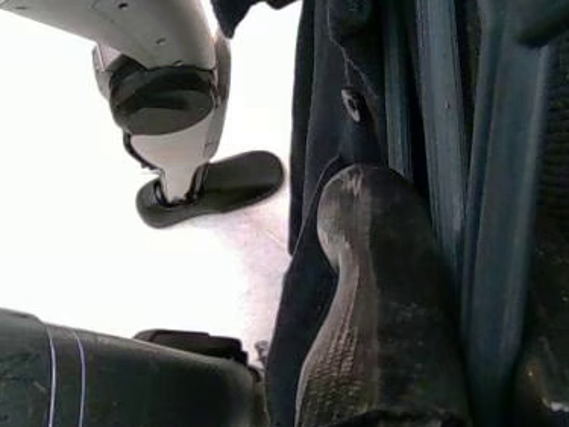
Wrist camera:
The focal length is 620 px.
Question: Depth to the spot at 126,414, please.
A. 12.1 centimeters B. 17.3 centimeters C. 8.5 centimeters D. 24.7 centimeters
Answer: D

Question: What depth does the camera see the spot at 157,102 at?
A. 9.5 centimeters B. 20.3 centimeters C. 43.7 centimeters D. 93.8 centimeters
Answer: C

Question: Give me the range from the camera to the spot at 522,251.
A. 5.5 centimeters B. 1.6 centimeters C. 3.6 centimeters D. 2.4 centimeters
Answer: A

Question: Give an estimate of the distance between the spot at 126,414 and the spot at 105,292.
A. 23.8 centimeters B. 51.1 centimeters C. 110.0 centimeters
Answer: B

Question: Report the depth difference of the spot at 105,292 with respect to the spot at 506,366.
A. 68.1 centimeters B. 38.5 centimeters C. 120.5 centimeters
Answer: A

